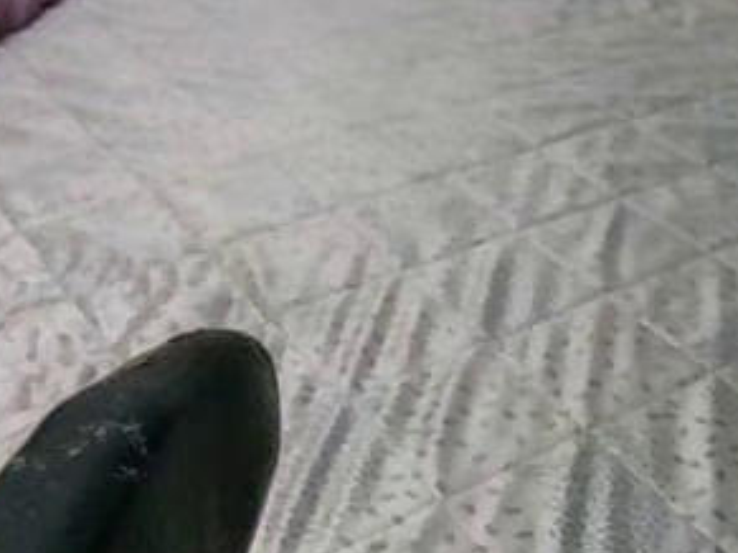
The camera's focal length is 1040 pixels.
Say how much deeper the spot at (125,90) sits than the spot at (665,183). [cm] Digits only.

17.3

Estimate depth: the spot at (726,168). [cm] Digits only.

79.7

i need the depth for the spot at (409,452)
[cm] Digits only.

56.4

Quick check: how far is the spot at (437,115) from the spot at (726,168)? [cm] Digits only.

24.9

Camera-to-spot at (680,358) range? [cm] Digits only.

61.2

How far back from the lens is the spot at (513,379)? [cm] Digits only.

60.7

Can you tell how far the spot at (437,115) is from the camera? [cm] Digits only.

88.9

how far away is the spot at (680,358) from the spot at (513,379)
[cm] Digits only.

10.6

